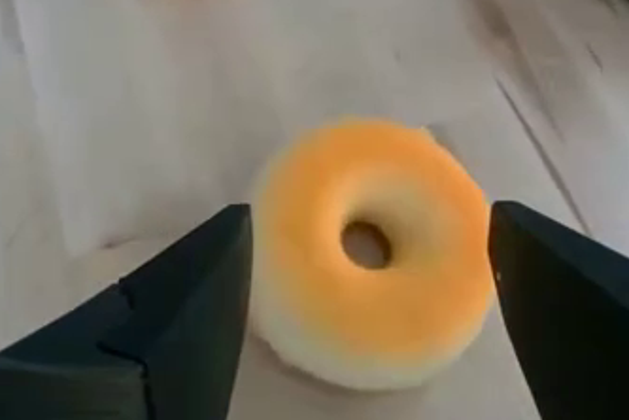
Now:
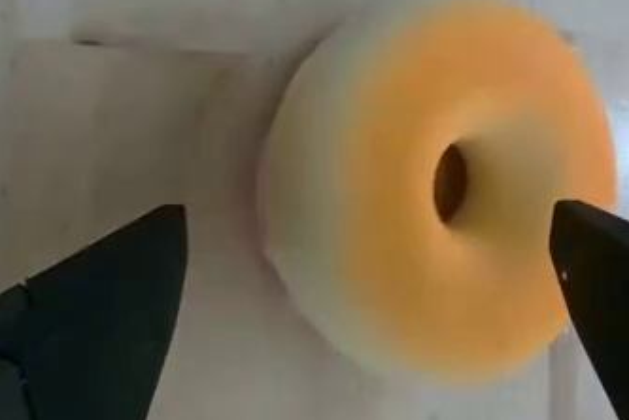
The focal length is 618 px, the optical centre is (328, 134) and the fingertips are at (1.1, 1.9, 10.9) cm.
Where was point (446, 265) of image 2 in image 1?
[367, 290]
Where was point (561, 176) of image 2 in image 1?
[437, 210]
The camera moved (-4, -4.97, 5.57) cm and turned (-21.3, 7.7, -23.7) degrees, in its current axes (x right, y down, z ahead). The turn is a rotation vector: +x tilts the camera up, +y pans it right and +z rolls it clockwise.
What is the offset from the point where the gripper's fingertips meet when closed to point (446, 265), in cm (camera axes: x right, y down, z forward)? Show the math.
Match in image 1: (367, 290)
Lens distortion: small
With the camera's turn undone = (367, 290) rotated by (21.3, -7.7, 23.7) degrees = (267, 48)
Parallax in y = 48 - 265 = -217 px
Pixels from centre = 48 - 134 = -86 px
Depth = (focal length · move down - pixels from centre · move ahead) / parallax = (618 · (-4.97) - (-86) · 5.57) / (-217) = (-3071.46 - (-479.02)) / (-217) = -2592.44 / (-217) = 11.9 cm
Right of the camera = (x - centre x) · depth / focal length = (446 - 328) · 11.9 / 618 = 2.3 cm
Down from the camera = (y - centre y) · depth / focal length = (265 - 134) · 11.9 / 618 = 2.5 cm
Offset = (right, down, depth) - fingertips = (2.3, 2.5, 11.9) - (1.1, 1.9, 10.9) = (1.2, 0.6, 1.0) cm
Between the fingers? maybe
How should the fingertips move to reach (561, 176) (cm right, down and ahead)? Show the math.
Match in image 1: (437, 210)
Lens distortion: small
With the camera's turn undone = (437, 210) rotated by (21.3, -7.7, 23.7) degrees = (363, 4)
Parallax in x = 363 - 561 = -198 px
Pixels from centre = 363 - 328 = 35 px
Depth = (focal length · move right - pixels from centre · move ahead) / parallax = (618 · (-4) - 35 · 5.57) / (-198) = (-2472 - 194.95) / (-198) = -2666.95 / (-198) = 13.5 cm
Right of the camera = (x - centre x) · depth / focal length = (561 - 328) · 13.5 / 618 = 5.1 cm
Down from the camera = (y - centre y) · depth / focal length = (176 - 134) · 13.5 / 618 = 0.9 cm
Offset = (right, down, depth) - fingertips = (5.1, 0.9, 13.5) - (1.1, 1.9, 10.9) = (4.0, -1.0, 2.6) cm
Between the fingers? no
